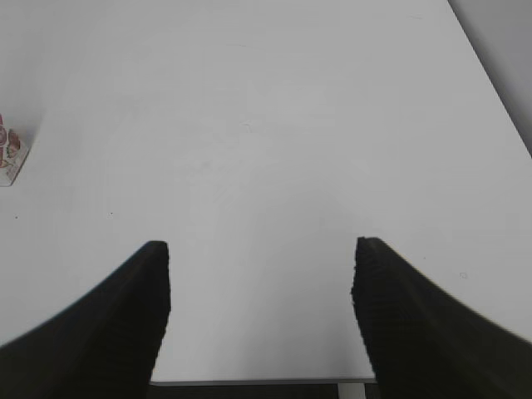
<question>How far should the end effector advance along its axis to be level with the spot located at <9, 153>? Roughly is fine.</question>
<answer>0.30 meters.</answer>
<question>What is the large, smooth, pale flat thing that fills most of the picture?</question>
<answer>A tabletop or similar flat surface</answer>
<question>Lateral offset, tool tip to the spot located at <9, 153>? Roughly is fine.</question>
<answer>Left by 0.25 meters.</answer>
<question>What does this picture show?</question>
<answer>A mostly bare, pale flat surface with two dark, blurry gripper fingers at the bottom and a small white item with reddish-brown markings partly in view at the left edge.</answer>
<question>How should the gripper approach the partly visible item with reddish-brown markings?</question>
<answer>Move left to see it fully, then grasp gently</answer>
